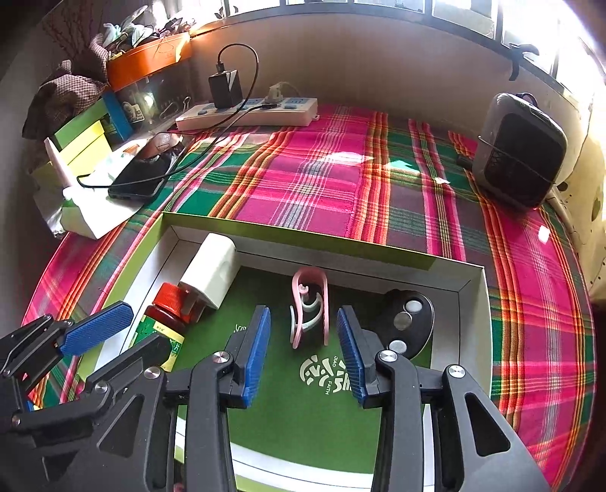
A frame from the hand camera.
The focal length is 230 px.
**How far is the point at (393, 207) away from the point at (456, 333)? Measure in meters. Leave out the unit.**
0.124

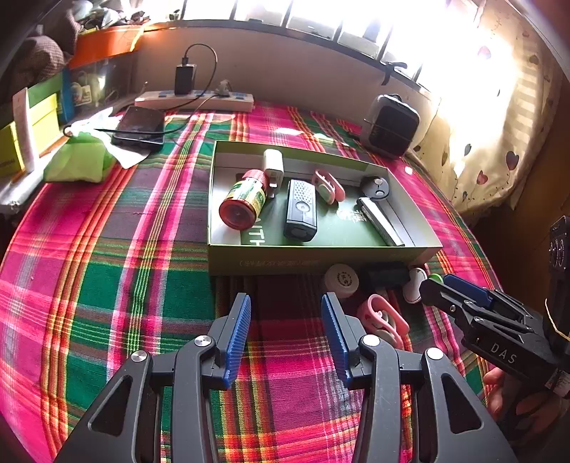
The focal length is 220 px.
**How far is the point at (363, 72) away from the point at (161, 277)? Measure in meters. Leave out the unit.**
0.661

